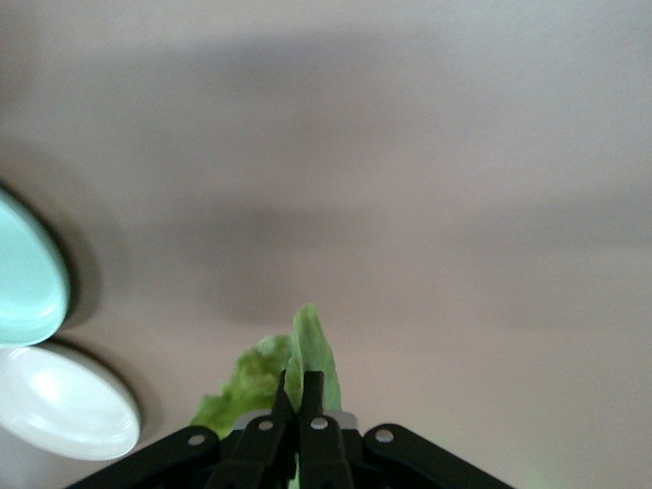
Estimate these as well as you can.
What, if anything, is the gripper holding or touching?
A green lettuce-like leaf

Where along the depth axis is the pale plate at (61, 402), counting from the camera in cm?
approx. 45.8 centimeters

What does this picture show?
A black gripper holds a leafy green piece that looks like lettuce over a plain pale surface, with a pale turquoise dish and a white dish partly in view at the left.

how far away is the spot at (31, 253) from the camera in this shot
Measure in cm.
approx. 34.1 centimeters

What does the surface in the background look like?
Plain, pale grey-beige and smooth

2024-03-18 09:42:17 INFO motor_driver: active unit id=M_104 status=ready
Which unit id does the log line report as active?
M_104

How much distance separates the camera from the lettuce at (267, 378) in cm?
approx. 15.8 centimeters

